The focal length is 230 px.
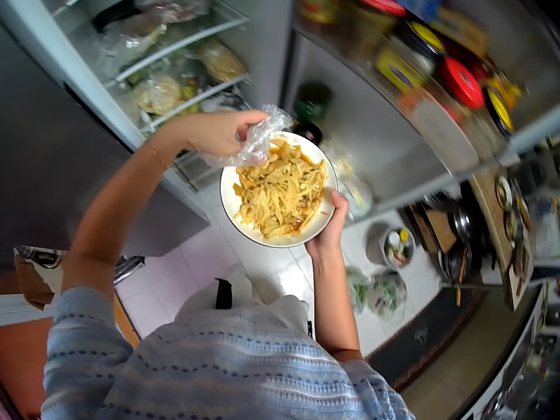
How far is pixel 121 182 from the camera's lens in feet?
0.764

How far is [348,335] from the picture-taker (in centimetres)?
37.3

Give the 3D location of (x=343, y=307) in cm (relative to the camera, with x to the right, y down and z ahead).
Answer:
(11.7, 17.3, 38.2)

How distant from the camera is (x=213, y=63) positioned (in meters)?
0.688

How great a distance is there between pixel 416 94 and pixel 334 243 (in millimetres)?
258

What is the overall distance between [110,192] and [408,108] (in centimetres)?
40.1

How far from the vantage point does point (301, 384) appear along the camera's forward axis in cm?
19.2

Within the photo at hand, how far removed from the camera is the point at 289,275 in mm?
1362

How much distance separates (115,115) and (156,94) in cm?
31.3

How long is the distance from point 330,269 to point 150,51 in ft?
2.207

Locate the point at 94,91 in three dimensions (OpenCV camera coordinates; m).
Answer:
(-0.333, -0.225, 0.285)

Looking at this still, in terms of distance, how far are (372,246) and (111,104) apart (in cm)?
152.1

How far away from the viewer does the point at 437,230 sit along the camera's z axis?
1165 millimetres

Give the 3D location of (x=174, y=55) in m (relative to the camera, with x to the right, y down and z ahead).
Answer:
(-0.385, -0.605, 0.687)

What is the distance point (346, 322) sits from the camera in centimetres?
38.0

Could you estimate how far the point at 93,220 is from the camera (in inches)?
8.54

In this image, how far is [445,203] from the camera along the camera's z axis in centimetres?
103.0
